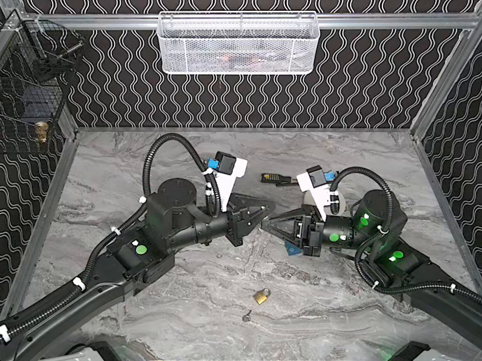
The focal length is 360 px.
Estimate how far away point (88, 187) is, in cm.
108.1
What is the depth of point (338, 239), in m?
0.62
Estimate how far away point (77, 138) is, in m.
1.23
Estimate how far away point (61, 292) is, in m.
0.47
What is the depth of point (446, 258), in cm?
94.1
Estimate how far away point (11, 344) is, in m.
0.42
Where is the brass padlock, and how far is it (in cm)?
(261, 297), 86.5 cm
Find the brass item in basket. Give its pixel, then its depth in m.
(42, 127), 0.820 m
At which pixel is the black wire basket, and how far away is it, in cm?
(18, 99), 94.3 cm
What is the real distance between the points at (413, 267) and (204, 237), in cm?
33.1
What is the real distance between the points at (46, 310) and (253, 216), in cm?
34.6
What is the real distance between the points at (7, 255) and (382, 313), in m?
0.93
